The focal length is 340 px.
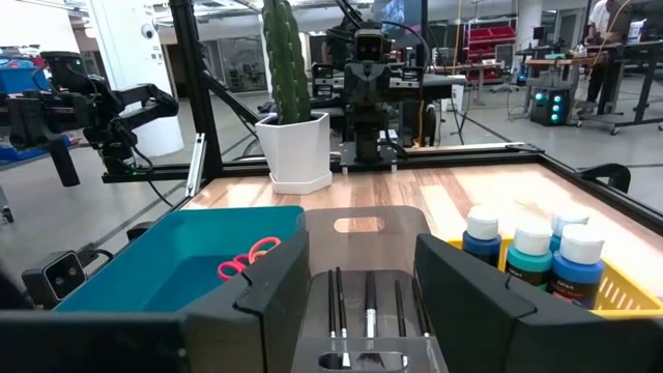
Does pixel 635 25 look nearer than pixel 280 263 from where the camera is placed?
No

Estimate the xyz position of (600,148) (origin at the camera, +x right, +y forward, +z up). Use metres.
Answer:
(2.790, 3.458, 0.414)

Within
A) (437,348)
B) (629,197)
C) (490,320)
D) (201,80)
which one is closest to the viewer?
(490,320)

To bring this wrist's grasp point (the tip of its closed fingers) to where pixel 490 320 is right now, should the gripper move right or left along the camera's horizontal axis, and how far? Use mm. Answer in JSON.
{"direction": "right", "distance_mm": 20}

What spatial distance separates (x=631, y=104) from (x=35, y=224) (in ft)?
22.61

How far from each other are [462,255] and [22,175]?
5729 millimetres

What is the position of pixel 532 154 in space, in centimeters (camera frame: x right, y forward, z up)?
(44.1, 73.1, 7.4)

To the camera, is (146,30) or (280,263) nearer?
(280,263)

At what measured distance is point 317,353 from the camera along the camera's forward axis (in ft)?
0.96

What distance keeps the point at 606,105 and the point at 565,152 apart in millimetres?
1672

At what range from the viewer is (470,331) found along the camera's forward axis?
0.237 feet

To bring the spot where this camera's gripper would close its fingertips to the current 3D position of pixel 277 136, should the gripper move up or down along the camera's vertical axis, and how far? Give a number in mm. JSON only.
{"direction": "up", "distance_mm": 113}

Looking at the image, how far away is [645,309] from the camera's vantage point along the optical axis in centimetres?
26.0

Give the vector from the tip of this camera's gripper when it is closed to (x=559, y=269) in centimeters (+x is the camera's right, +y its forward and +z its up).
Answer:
(17.2, 15.8, -4.7)

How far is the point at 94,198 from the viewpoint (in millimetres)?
3308

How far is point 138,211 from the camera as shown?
292.2 centimetres

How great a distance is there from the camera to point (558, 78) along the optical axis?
4.77 metres

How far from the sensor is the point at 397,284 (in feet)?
1.22

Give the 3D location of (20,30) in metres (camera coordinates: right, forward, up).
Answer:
(-3.768, 4.054, 1.913)

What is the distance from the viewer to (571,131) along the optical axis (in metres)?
4.20

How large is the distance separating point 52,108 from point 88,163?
381.1 centimetres

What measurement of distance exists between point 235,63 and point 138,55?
1554 millimetres

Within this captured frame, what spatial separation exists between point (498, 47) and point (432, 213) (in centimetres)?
546.2

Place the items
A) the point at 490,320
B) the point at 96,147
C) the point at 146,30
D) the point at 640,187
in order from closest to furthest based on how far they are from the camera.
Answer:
1. the point at 490,320
2. the point at 96,147
3. the point at 640,187
4. the point at 146,30

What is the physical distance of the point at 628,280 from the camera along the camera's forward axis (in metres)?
0.28

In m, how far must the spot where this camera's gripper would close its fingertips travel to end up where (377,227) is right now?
0.29
